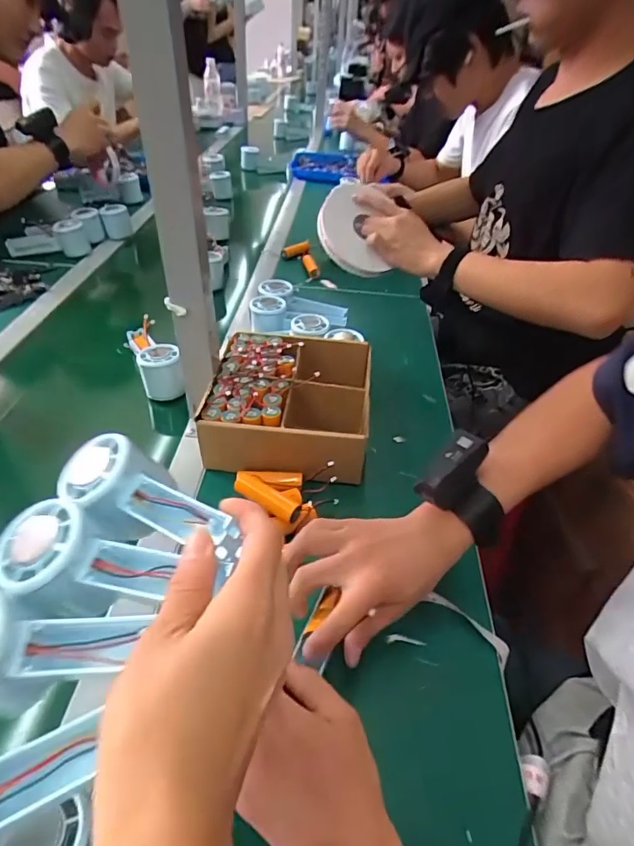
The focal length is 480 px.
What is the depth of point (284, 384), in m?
0.554
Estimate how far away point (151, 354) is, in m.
0.645
